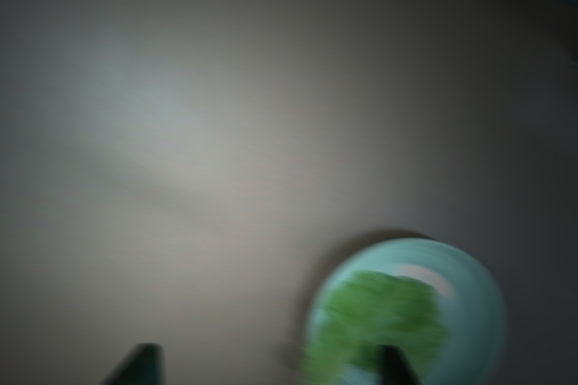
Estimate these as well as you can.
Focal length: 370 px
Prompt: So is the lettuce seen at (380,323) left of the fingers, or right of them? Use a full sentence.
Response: The lettuce seen at (380,323) lies to the gripper's right.

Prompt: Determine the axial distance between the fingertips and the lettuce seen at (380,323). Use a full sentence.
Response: Along the tool axis, the lettuce seen at (380,323) sits beyond the tool tip by 20.4 cm.

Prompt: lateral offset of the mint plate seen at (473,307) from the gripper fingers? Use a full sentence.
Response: In the left-right direction, the mint plate seen at (473,307) is displaced from the claw by 19.4 cm to the right.

